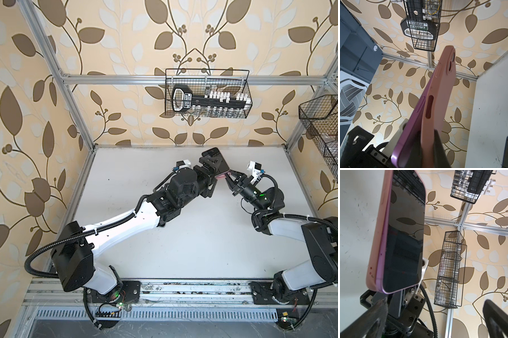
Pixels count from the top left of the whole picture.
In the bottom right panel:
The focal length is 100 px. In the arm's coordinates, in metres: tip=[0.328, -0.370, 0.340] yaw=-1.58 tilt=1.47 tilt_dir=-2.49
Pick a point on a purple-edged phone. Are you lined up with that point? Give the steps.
Purple-edged phone: pixel (404, 237)
Where the gripper would land if it went straight down: (387, 296)
Error right in the image ~ 0.060 m
Error up in the image ~ -0.010 m, after correcting for the viewing angle (in raw pixels, the point is above the landing spot)
Image right, in the arm's axes = (cos(yaw), sin(yaw)) = (cos(-1.58), sin(-1.58)) = (-0.009, -1.000)
Image up, in the arm's axes = (-sin(yaw), cos(yaw)) = (1.000, -0.009)
Move = error right * image right + error up * image up = 0.060 * (-0.009, -1.000) + (-0.010) * (1.000, -0.009) = (-0.011, -0.060) m
Target = tip + move = (0.328, -0.370) + (-0.011, -0.060) = (0.317, -0.430) m
Distance to move = sqrt((-0.011)**2 + (-0.060)**2) = 0.061 m
Lined up (within 0.02 m)? 0.061 >= 0.02, so no
